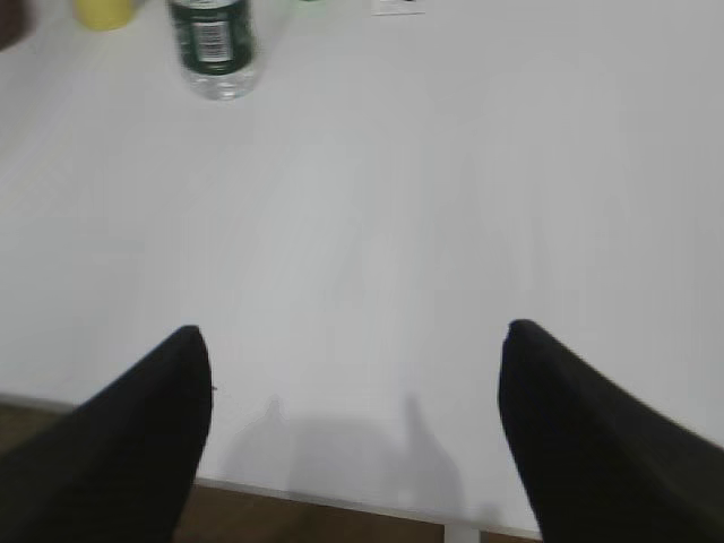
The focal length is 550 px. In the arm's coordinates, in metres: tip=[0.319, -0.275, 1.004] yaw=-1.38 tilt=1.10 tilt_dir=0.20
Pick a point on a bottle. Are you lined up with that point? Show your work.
Bottle: at (215, 36)
Where the gripper would land if lowered straight down: (362, 532)
Gap right in the image: about -0.094 m
Gap up in the image: about 0.302 m
Image right, in the arm's axes = (cos(yaw), sin(yaw)) = (cos(-1.38), sin(-1.38)) = (0.190, -0.982)
Image up, in the arm's axes = (-sin(yaw), cos(yaw)) = (0.982, 0.190)
Move = gap right * image right + gap up * image up = -0.094 * (0.190, -0.982) + 0.302 * (0.982, 0.190) = (0.279, 0.150) m
New position = tip + move = (0.319, -0.275) + (0.279, 0.150) = (0.598, -0.125) m
Length of the move = sqrt(0.279^2 + 0.150^2) = 0.317 m
Lined up (within 0.02 m)? 0.317 >= 0.02, so no
